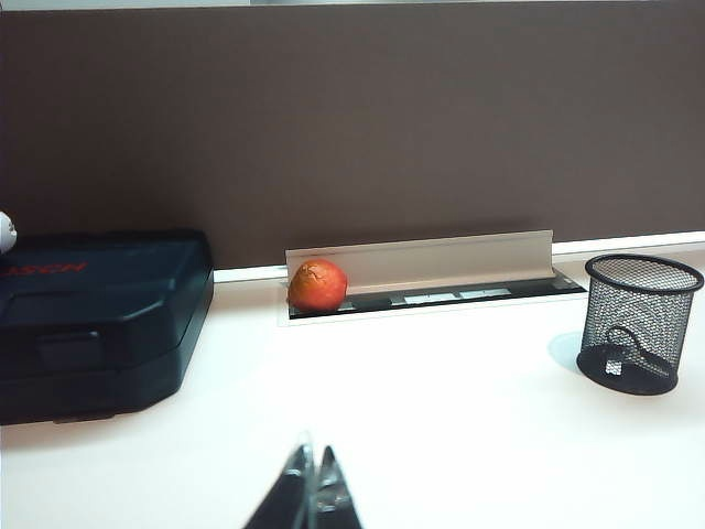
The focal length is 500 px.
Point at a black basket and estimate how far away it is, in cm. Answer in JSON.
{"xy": [640, 292], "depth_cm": 40.0}
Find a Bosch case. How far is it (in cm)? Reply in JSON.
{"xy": [104, 313], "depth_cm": 40.9}
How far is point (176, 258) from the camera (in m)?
0.529
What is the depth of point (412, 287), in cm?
66.7
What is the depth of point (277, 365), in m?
0.492
